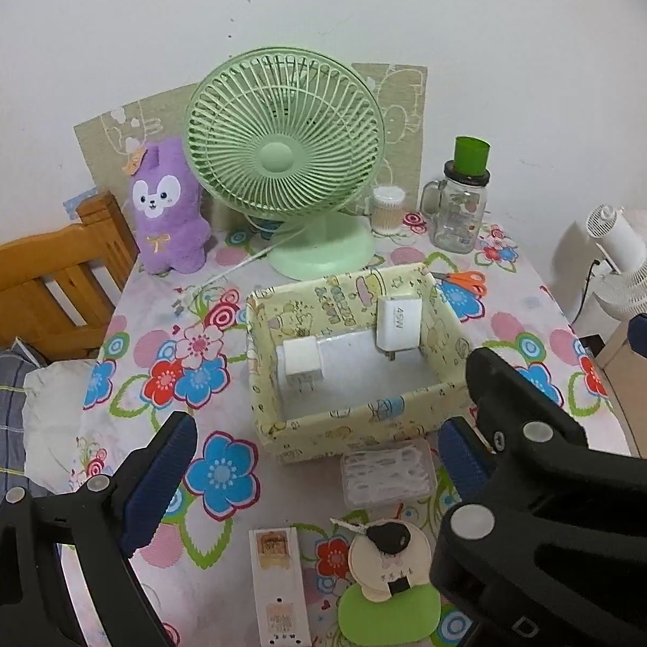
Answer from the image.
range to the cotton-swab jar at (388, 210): 505 millimeters
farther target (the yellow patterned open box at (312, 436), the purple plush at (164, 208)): The purple plush
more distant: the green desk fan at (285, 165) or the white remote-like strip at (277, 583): The green desk fan
